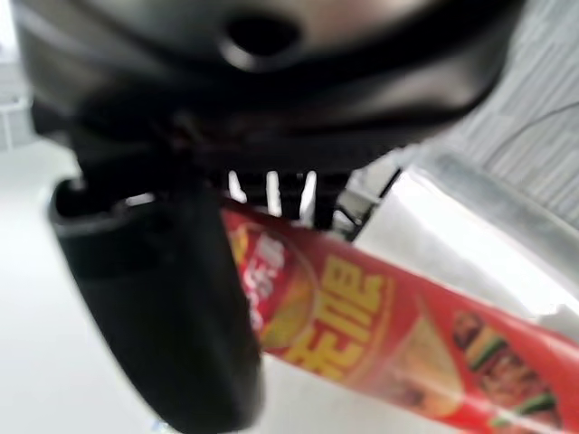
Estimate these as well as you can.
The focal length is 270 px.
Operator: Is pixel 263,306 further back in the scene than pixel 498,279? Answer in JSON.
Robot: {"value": false}
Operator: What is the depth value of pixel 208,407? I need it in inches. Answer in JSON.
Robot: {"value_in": 2.4}
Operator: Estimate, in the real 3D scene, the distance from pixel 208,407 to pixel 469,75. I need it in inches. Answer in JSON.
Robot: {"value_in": 3.4}
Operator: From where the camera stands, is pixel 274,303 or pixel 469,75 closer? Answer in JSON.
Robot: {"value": "pixel 469,75"}
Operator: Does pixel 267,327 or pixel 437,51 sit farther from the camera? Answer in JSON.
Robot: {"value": "pixel 267,327"}
